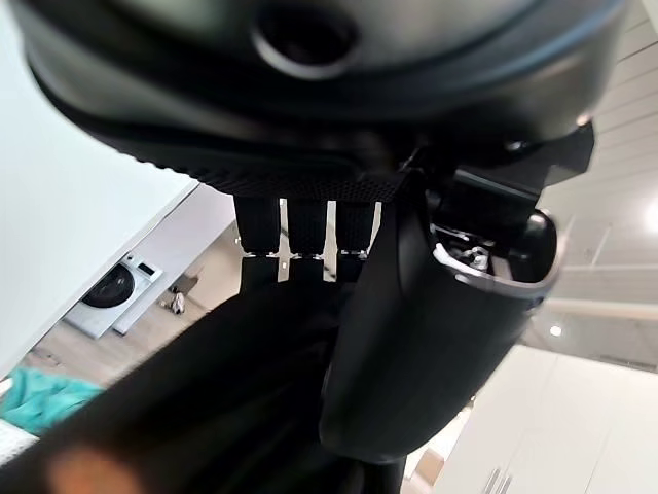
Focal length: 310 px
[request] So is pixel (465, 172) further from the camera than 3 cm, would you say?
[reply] Yes
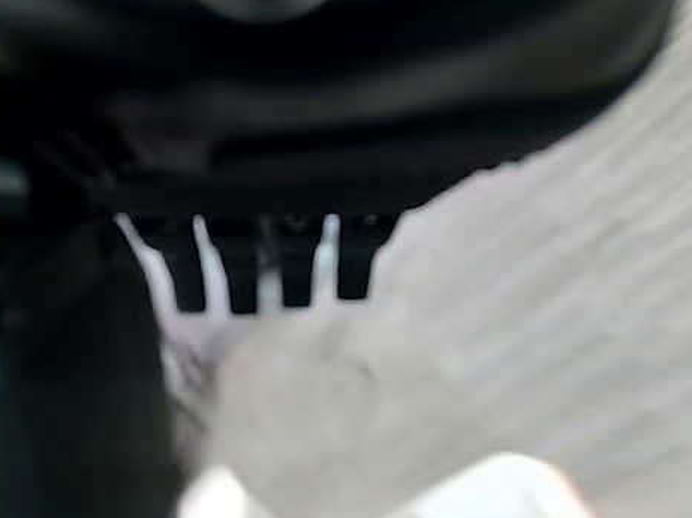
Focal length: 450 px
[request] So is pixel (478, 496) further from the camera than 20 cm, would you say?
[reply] Yes
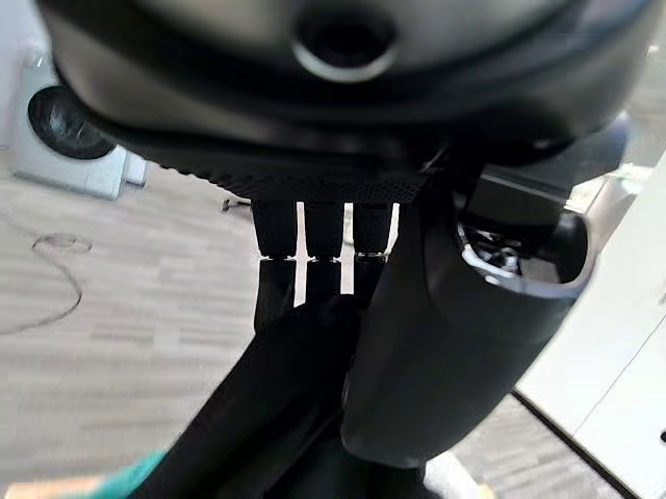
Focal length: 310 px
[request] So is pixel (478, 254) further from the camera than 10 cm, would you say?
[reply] No
